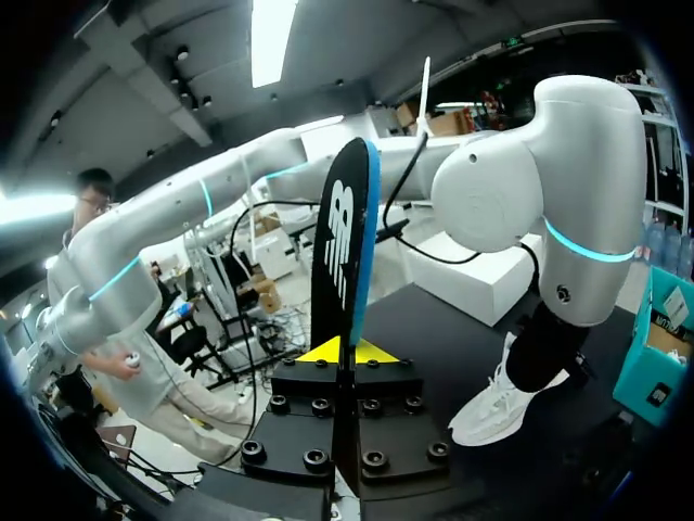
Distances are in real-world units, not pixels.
Operator: How far are the point at <286, 356> and the point at <375, 106> from each other?
Robot: 5.28 m
Operator: From where this photo was taken, how far away is the point at <291, 107>?
Robot: 4.11 m
Operator: In this picture, how far from the camera is the point at <334, 109>?
Robot: 4.38 m
